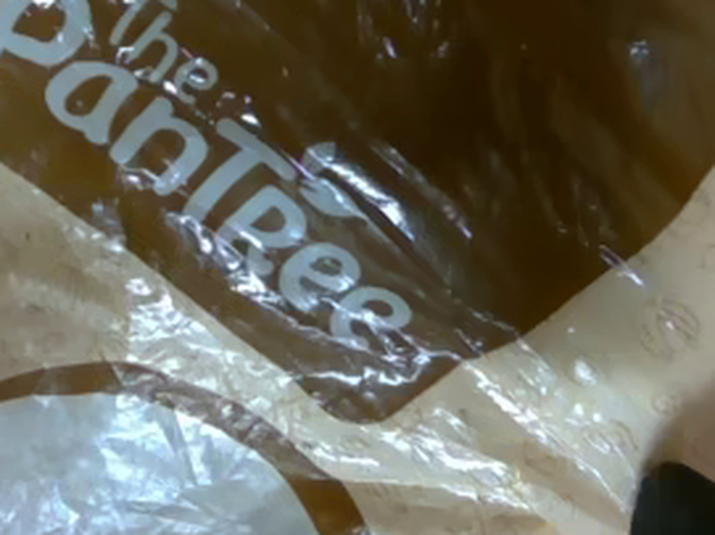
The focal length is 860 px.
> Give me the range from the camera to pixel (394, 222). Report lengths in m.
approx. 0.092 m
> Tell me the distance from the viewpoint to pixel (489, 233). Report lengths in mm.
approx. 92 mm
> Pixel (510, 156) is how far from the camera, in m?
approx. 0.089 m
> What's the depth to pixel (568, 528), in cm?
approx. 10.3 cm
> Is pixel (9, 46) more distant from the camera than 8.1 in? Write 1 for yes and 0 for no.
0
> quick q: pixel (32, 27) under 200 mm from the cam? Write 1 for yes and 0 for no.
1
